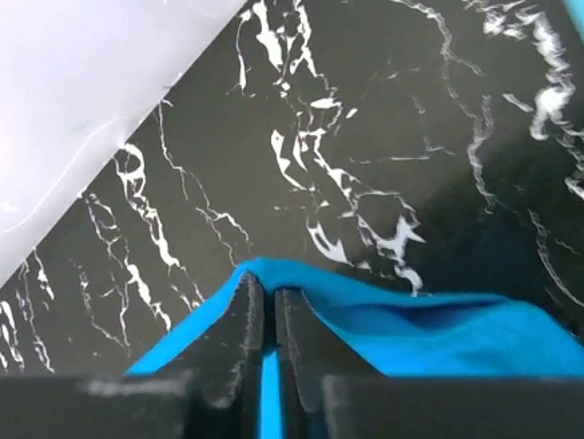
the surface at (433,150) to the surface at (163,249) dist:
17.8 cm
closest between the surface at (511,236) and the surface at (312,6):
the surface at (511,236)
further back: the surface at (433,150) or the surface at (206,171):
the surface at (206,171)
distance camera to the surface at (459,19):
22.3 cm
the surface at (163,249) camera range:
32.6 cm
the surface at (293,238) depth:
27.3 cm
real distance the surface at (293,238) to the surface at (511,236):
10.6 cm
